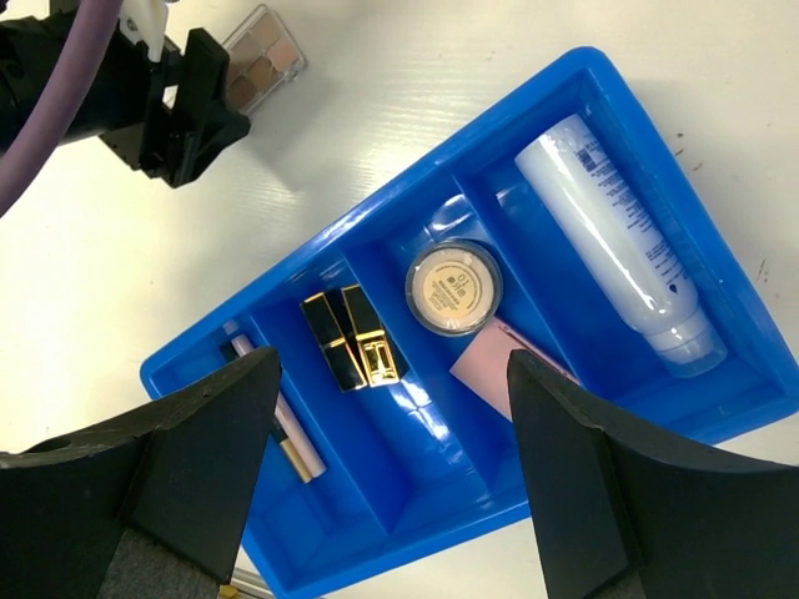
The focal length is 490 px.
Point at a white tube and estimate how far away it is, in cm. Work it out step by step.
Position in the image: (576, 180)
Edge pixels: (544, 134), (706, 369)
Apparent span = √((706 − 544)² + (369 − 134)²) = 285 px
Real span ≈ 15.9 cm
Distance = focal length × real span / apparent span = 490 × 15.9 / 285 = 27.3 cm
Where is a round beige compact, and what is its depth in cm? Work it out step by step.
Position in the image: (453, 286)
Edge pixels: (406, 288), (501, 288)
Apparent span = 501 − 406 = 95 px
Real span ≈ 6.1 cm
Distance = focal length × real span / apparent span = 490 × 6.1 / 95 = 31.5 cm
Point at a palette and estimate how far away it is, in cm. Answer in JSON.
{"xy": [267, 59], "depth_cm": 35.6}
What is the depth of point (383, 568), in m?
0.306
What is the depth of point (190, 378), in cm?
35.9
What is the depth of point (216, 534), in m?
0.105
